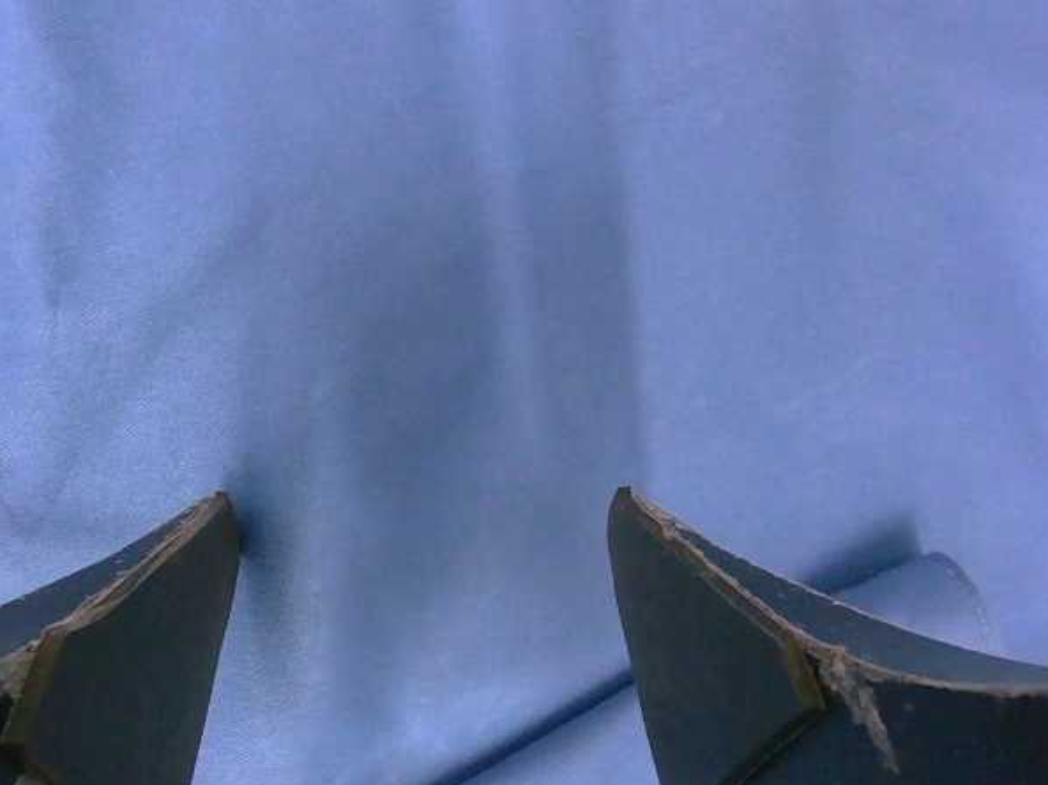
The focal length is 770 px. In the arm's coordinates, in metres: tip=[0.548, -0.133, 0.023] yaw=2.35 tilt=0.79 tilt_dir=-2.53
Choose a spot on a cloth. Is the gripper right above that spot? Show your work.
Cloth: at (430, 230)
Spot straight below the gripper: (415, 502)
Error right in the picture ≈ 0.002 m
Error up in the picture ≈ 0.054 m
Picture right, in the arm's axes = (cos(yaw), sin(yaw)) = (cos(2.35), sin(2.35)) = (-0.703, 0.711)
Picture up, in the arm's axes = (-sin(yaw), cos(yaw)) = (-0.711, -0.703)
Move = error right × picture right + error up × picture up = 0.002 × (-0.703, 0.711) + 0.054 × (-0.711, -0.703) = (-0.040, -0.037) m
New position = tip + move = (0.548, -0.133) + (-0.040, -0.037) = (0.508, -0.170) m
Length of the move = √((-0.040)² + (-0.037)²) = 0.054 m
Lined up (within 0.02 m)? 0.054 ≥ 0.02, so no
